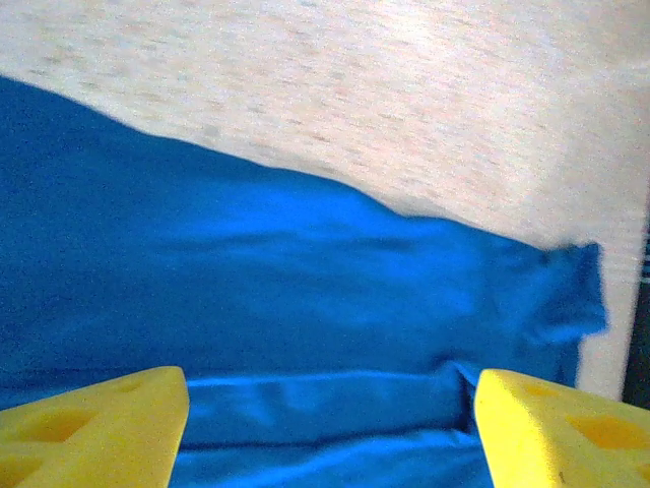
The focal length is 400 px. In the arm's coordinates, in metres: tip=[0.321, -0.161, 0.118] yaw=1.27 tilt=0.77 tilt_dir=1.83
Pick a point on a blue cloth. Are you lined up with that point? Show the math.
Blue cloth: pixel (332, 324)
Spot straight below the gripper: (179, 302)
Gap right in the picture: about 0.089 m
Gap up in the picture: about -0.026 m
Picture right, in the arm's axes = (cos(yaw), sin(yaw)) = (cos(1.27), sin(1.27)) = (0.296, 0.955)
Picture up, in the arm's axes = (-sin(yaw), cos(yaw)) = (-0.955, 0.296)
Move = gap right * picture right + gap up * picture up = 0.089 * (0.296, 0.955) + (-0.026) * (-0.955, 0.296) = (0.051, 0.077) m
Goal = tip + move = (0.321, -0.161) + (0.051, 0.077) = (0.372, -0.084) m
Distance to move = sqrt(0.051^2 + 0.077^2) = 0.092 m
Lined up (within 0.02 m)? 0.092 >= 0.02, so no
